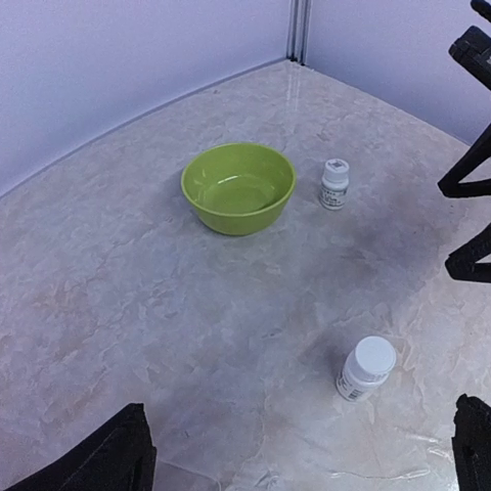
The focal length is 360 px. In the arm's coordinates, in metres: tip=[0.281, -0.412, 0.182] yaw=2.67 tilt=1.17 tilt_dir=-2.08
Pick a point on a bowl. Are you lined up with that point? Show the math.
Bowl: at (238, 184)
Spot straight below the gripper: (282, 474)
Offset right in the picture ≈ -0.051 m
Offset up in the picture ≈ 0.283 m
Picture right, in the arm's axes = (cos(yaw), sin(yaw)) = (cos(2.67), sin(2.67)) = (-0.891, 0.454)
Picture up, in the arm's axes = (-sin(yaw), cos(yaw)) = (-0.454, -0.891)
Move = offset right × picture right + offset up × picture up = -0.051 × (-0.891, 0.454) + 0.283 × (-0.454, -0.891) = (-0.083, -0.275) m
New position = tip + move = (0.281, -0.412) + (-0.083, -0.275) = (0.198, -0.687) m
Length of the move = √((-0.083)² + (-0.275)²) = 0.287 m
Lined up (within 0.02 m)? 0.287 ≥ 0.02, so no
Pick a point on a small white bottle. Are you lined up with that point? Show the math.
Small white bottle: at (368, 367)
Spot straight below the gripper: (282, 474)
Offset right in the picture ≈ 0.054 m
Offset up in the picture ≈ 0.063 m
Picture right, in the arm's axes = (cos(yaw), sin(yaw)) = (cos(2.67), sin(2.67)) = (-0.891, 0.454)
Picture up, in the arm's axes = (-sin(yaw), cos(yaw)) = (-0.454, -0.891)
Move = offset right × picture right + offset up × picture up = 0.054 × (-0.891, 0.454) + 0.063 × (-0.454, -0.891) = (-0.077, -0.032) m
New position = tip + move = (0.281, -0.412) + (-0.077, -0.032) = (0.204, -0.444) m
Length of the move = √((-0.077)² + (-0.032)²) = 0.083 m
Lined up (within 0.02 m)? 0.083 ≥ 0.02, so no
